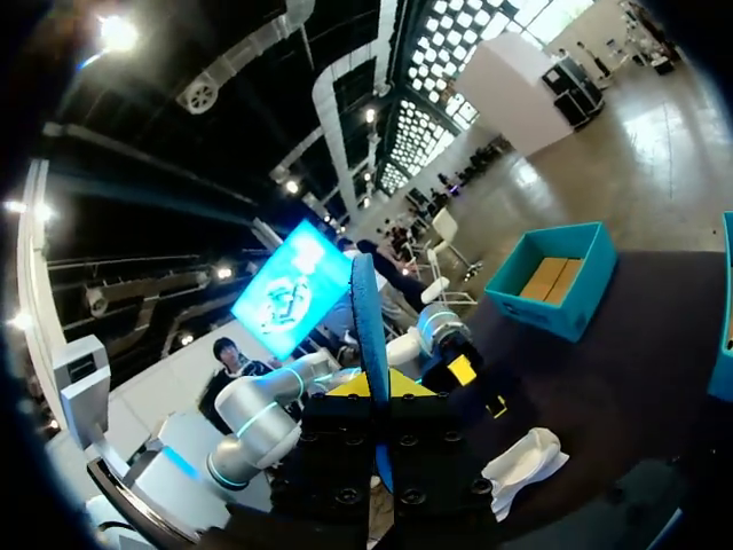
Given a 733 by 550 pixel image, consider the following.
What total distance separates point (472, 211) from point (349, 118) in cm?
400.2

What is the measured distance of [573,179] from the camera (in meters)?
2.30

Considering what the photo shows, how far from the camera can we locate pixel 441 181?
660.8 centimetres

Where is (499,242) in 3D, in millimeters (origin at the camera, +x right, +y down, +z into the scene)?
(1678, -563, 3139)

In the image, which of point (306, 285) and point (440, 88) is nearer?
point (306, 285)

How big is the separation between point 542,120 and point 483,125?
2190mm

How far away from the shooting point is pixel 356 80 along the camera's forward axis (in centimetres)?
416.5

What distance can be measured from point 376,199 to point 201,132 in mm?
5188

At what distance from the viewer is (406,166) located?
676.7 centimetres

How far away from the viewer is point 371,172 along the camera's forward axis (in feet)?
22.08

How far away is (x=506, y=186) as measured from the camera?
4491mm

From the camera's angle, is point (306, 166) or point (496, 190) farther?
point (306, 166)

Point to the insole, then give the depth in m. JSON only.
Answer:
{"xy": [369, 332], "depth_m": 0.089}

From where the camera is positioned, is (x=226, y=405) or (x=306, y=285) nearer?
(x=226, y=405)

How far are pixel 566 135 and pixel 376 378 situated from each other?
19.187ft

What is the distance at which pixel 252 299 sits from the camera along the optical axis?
1792 mm

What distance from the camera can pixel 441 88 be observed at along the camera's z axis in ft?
16.15

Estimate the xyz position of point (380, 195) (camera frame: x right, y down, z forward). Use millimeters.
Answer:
(-56, -2575, 6887)
